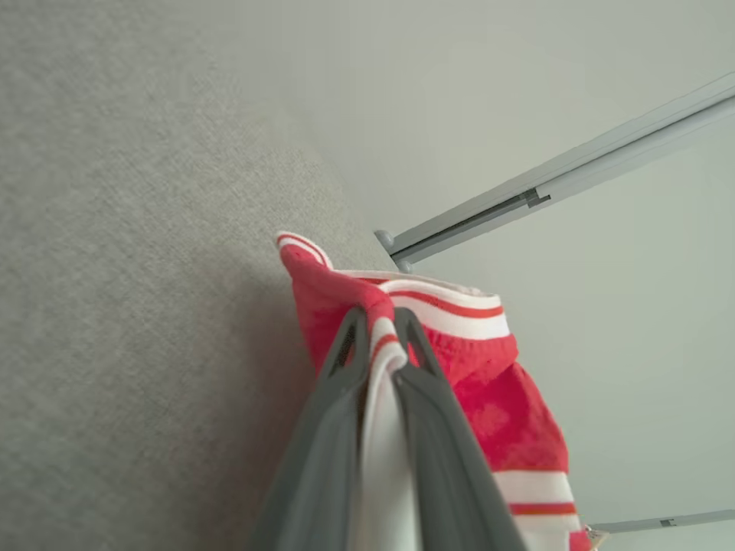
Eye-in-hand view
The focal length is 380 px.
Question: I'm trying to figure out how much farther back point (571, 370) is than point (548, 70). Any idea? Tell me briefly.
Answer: I'd say 10.9 in.

